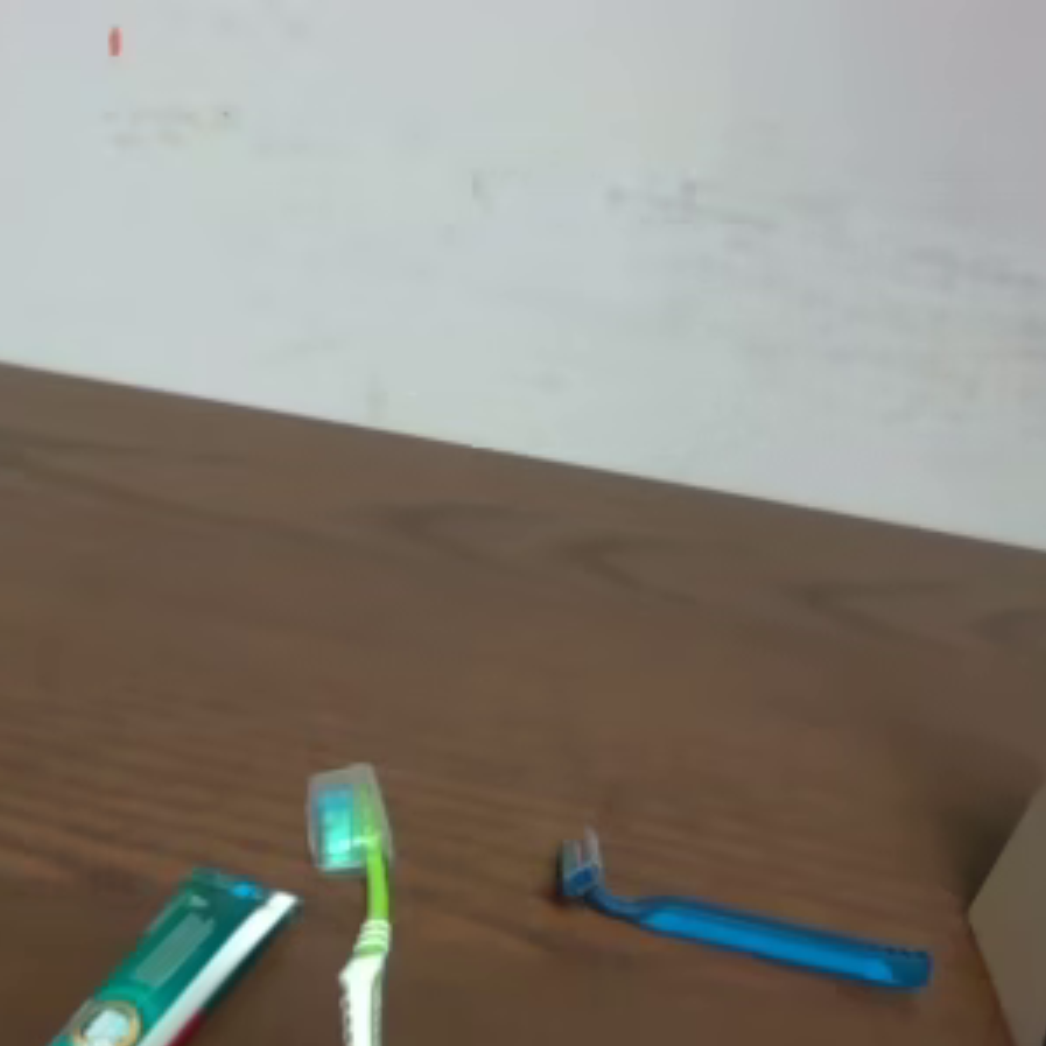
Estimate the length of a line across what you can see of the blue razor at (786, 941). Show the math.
True size ≈ 11.0 cm
Opposite edges: (561, 858), (916, 989)
Apparent size = √((916 − 561)² + (989 − 858)²) = 378 px
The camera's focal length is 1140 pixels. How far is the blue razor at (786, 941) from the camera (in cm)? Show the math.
Depth = focal length × true size / apparent size = 1140 × 11.0 / 378 = 33.2 cm
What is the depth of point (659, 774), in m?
0.40
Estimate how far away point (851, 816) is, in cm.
40.3
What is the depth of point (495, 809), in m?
0.37
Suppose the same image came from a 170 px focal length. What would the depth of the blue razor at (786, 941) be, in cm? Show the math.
Depth = focal length × true size / apparent size = 170 × 11.0 / 378 = 4.9 cm
